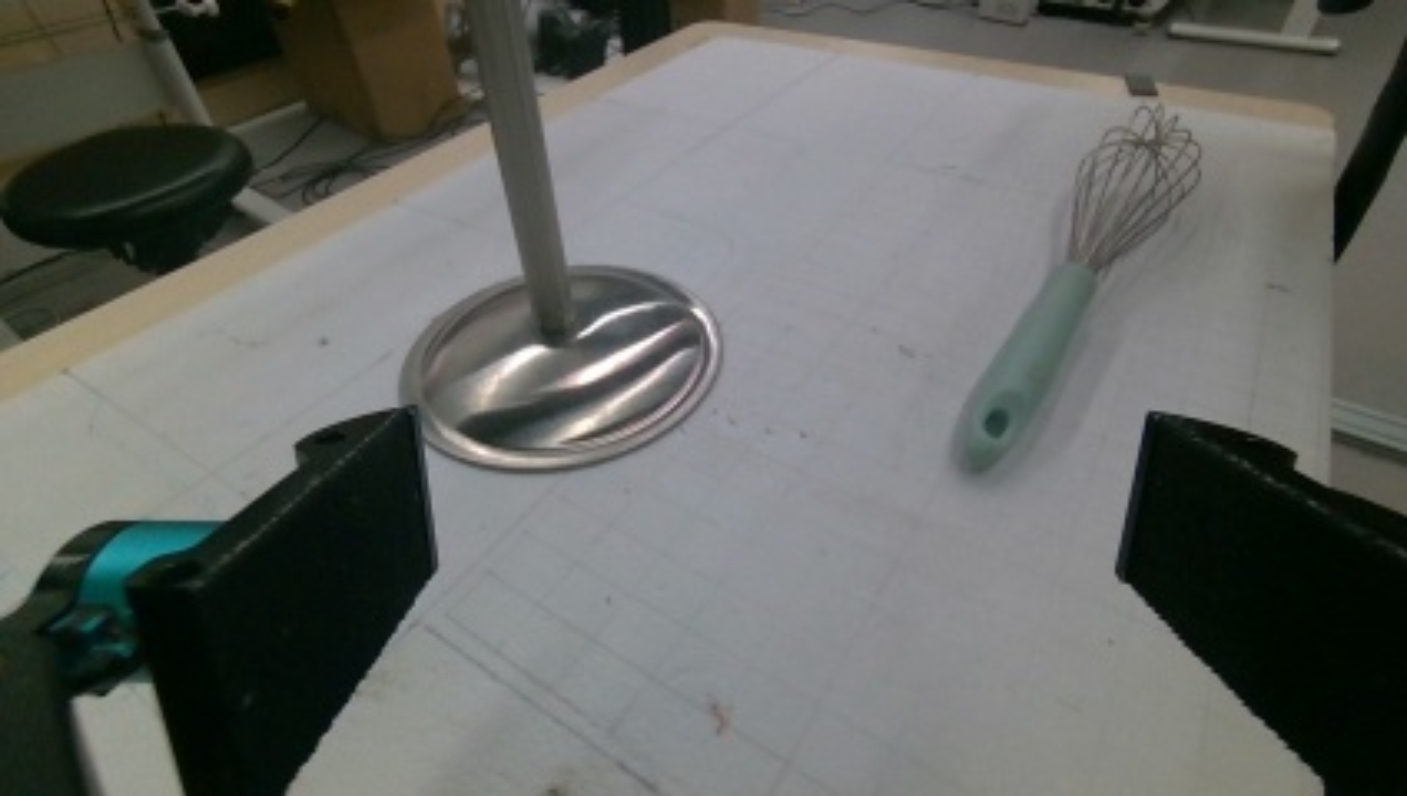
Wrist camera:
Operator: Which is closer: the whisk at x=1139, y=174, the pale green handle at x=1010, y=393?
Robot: The pale green handle is closest.
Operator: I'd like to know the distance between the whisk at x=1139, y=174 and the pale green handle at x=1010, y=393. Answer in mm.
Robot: Straight line: 278 mm.
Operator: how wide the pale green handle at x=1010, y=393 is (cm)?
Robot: It's about 2.3 cm across.
